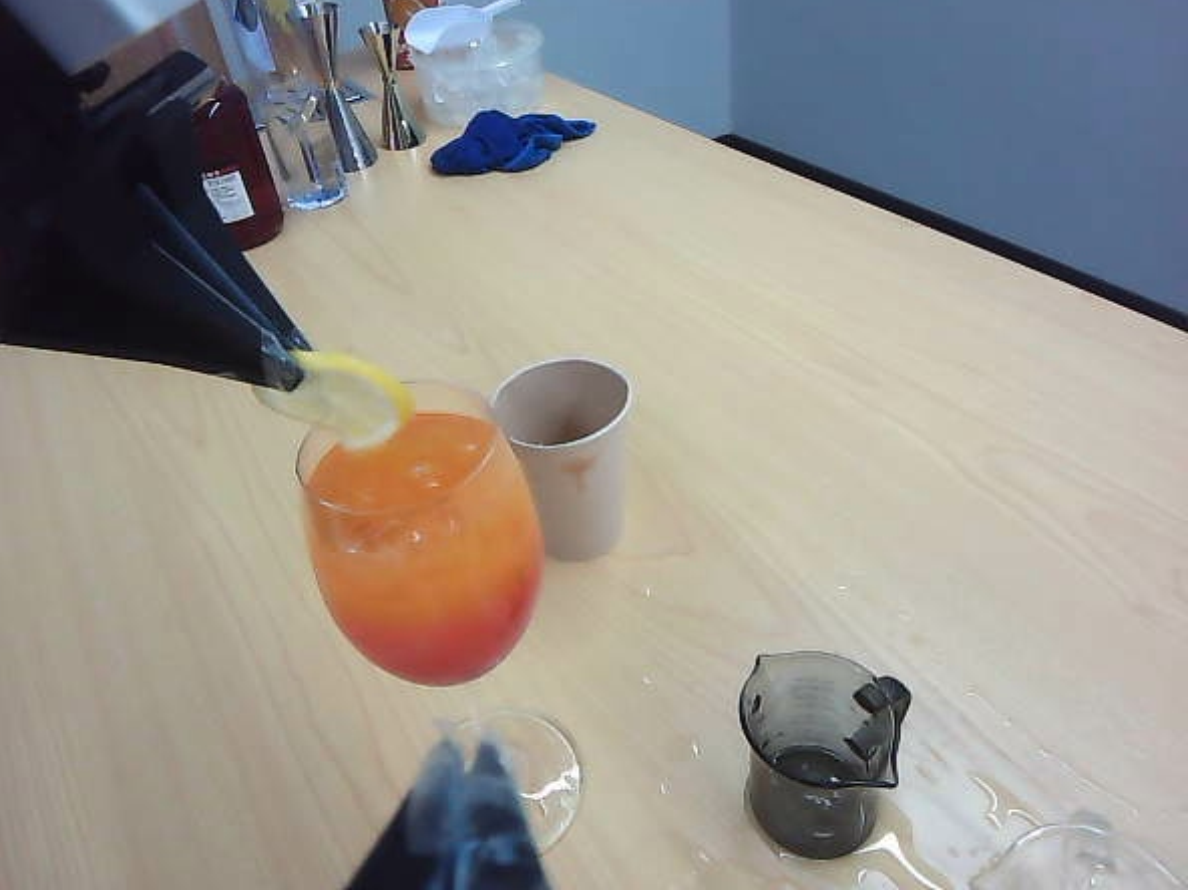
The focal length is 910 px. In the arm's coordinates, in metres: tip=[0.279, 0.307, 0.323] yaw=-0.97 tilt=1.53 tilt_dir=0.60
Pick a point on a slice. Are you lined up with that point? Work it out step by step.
Slice: pixel (354, 398)
Where the gripper would land, going straight down: below the picture
Gap right in the picture: about -0.066 m
Gap up in the picture: about 0.185 m
Picture right, in the arm's axes = (cos(yaw), sin(yaw)) = (cos(-0.97), sin(-0.97)) = (0.565, -0.825)
Picture up, in the arm's axes = (-sin(yaw), cos(yaw)) = (0.825, 0.565)
Move = gap right * picture right + gap up * picture up = -0.066 * (0.565, -0.825) + 0.185 * (0.825, 0.565) = (0.115, 0.159) m
Target = tip + move = (0.279, 0.307) + (0.115, 0.159) = (0.394, 0.466) m
Distance to move = sqrt(0.115^2 + 0.159^2) = 0.196 m
Lined up (within 0.02 m)? 0.196 >= 0.02, so no
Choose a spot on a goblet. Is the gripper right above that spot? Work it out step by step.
Goblet: pixel (429, 551)
Where the gripper would land, going straight down: below the picture
Gap right in the picture: about -0.041 m
Gap up in the picture: about 0.144 m
Picture right, in the arm's axes = (cos(yaw), sin(yaw)) = (cos(-0.97), sin(-0.97)) = (0.565, -0.825)
Picture up, in the arm's axes = (-sin(yaw), cos(yaw)) = (0.825, 0.565)
Move = gap right * picture right + gap up * picture up = -0.041 * (0.565, -0.825) + 0.144 * (0.825, 0.565) = (0.096, 0.115) m
Target = tip + move = (0.279, 0.307) + (0.096, 0.115) = (0.375, 0.422) m
Distance to move = sqrt(0.096^2 + 0.115^2) = 0.150 m
Lined up (within 0.02 m)? 0.150 >= 0.02, so no
